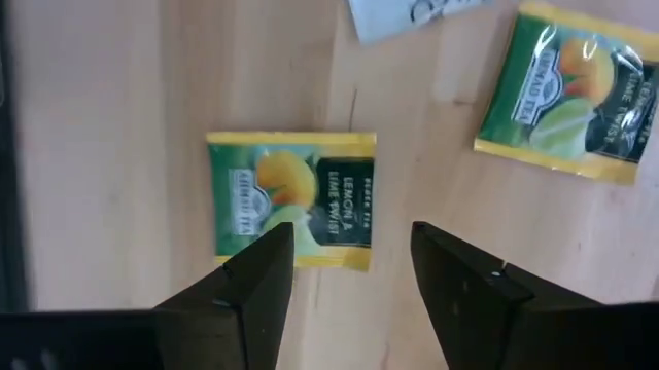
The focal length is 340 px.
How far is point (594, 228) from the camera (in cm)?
16.2
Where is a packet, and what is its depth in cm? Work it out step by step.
Location: (291, 176)
Edge pixels: (214, 196), (371, 202)
Size in pixels = √((371 − 214)² + (202 − 196)²) = 157 px
True size ≈ 7.3 cm
Distance from the camera = focal length × true size ÷ size in pixels = 340 × 7.3 ÷ 157 = 15.8 cm
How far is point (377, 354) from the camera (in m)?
0.18
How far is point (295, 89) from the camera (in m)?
0.15
